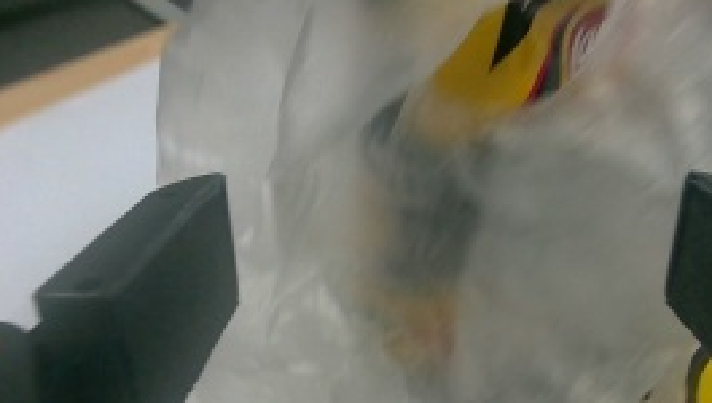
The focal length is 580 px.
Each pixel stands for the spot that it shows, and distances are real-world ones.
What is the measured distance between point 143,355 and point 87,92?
0.345 metres

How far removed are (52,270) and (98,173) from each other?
6.6 cm

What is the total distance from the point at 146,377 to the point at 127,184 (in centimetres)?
26.9

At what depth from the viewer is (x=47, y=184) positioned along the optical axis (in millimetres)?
323

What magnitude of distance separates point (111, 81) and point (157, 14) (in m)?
1.360

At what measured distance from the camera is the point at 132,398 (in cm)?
7.2

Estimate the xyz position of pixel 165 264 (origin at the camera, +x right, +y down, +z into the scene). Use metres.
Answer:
(-0.025, 0.009, 0.081)

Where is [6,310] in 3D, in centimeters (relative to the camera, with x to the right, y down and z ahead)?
(-15.2, 4.8, 26.7)

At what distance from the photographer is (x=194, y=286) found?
0.090m

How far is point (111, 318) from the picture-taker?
6.9cm

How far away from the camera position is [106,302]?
0.226 feet

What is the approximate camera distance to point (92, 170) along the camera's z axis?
13.04 inches

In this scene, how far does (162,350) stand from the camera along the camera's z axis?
8.0 centimetres

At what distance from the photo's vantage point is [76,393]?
7.1 centimetres

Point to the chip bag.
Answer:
[519,41]
